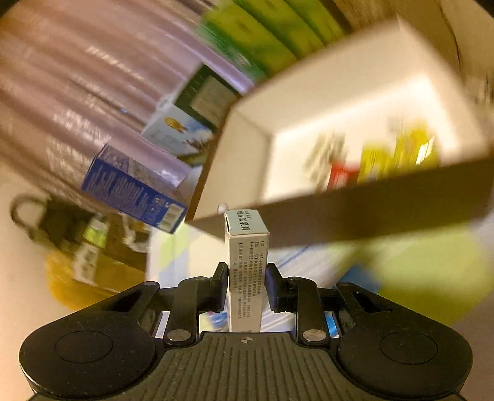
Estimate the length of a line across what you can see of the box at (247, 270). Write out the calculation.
Real span ≈ 1.9 cm
Edge pixels: (229, 271), (265, 270)
Apparent span = √((265 − 229)² + (271 − 270)²) = 36 px
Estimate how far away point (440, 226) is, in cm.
14.5
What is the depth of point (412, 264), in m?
0.18
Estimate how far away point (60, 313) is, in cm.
110.6
